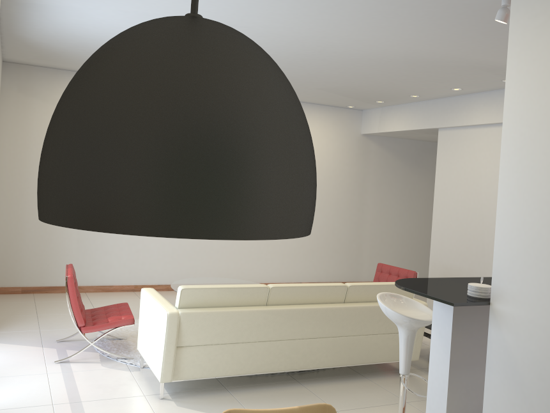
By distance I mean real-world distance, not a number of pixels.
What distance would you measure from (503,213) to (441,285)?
73cm

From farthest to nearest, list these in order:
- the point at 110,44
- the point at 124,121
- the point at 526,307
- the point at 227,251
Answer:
the point at 227,251 → the point at 526,307 → the point at 110,44 → the point at 124,121

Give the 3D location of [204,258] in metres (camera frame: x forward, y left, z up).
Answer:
(9.05, 1.13, -0.83)

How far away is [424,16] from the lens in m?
4.43

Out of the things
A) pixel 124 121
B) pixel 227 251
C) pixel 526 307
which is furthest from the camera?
pixel 227 251

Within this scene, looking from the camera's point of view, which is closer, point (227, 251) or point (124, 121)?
point (124, 121)

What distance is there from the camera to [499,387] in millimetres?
3172

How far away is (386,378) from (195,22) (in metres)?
4.98

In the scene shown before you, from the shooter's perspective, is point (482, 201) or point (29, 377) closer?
point (29, 377)

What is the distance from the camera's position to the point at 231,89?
1016 mm

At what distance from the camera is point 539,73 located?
2.98 m

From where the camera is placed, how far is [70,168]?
3.28 feet

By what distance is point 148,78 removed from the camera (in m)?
0.99

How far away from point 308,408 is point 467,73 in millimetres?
5140

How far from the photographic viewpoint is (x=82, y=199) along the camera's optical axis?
3.24 ft

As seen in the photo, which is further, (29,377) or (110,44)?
(29,377)

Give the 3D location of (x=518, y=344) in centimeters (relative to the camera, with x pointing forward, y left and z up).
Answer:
(306, -130, -73)

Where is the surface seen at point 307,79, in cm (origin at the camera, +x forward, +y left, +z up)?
(749, -44, 169)

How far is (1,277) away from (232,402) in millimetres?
4698

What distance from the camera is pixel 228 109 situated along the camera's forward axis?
1000 mm

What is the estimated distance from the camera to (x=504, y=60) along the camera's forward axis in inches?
225

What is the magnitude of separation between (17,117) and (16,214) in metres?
1.34

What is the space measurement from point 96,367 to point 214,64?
4.79m
